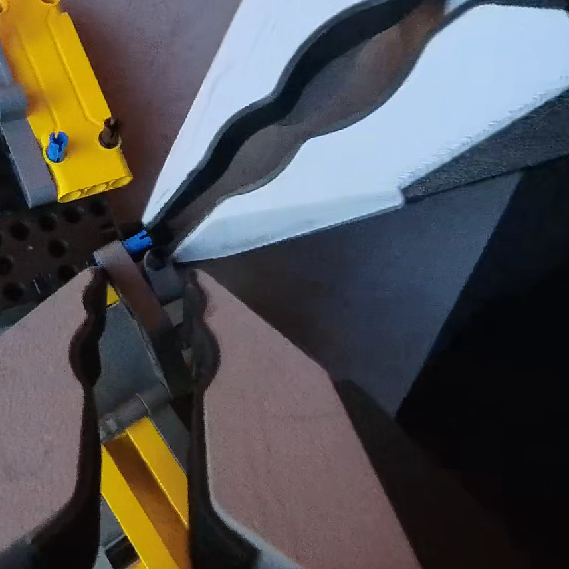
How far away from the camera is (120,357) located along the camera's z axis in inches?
5.79

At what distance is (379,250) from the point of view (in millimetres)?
213

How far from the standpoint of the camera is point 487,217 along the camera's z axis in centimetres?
23.3

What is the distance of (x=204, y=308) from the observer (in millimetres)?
115

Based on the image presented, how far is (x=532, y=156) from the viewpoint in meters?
0.128

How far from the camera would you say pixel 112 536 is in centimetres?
14.8

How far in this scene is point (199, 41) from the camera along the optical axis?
0.674 ft

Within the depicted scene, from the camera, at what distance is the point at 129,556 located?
0.137m
